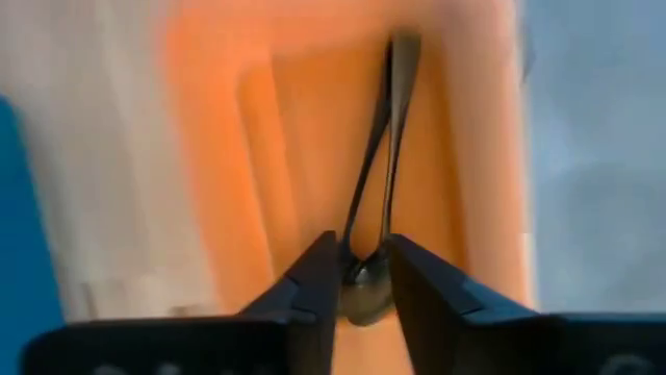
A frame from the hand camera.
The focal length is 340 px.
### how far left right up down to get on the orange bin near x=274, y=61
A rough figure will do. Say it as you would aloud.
Left by five centimetres, up by six centimetres.

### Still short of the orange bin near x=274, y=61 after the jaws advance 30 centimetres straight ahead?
No.

